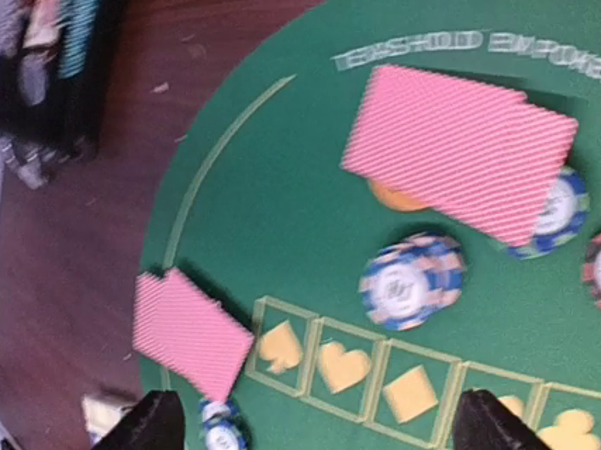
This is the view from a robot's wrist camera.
The orange disc at pixel <396, 200>, relative to the gripper: left side or right side?
(A) left
(B) right
Answer: (B) right
What distance along the pointing axis separates the jaws from the orange disc at pixel <396, 200>?
(A) 0.05 m
(B) 0.16 m
(C) 0.03 m
(D) 0.09 m
Answer: (B) 0.16 m
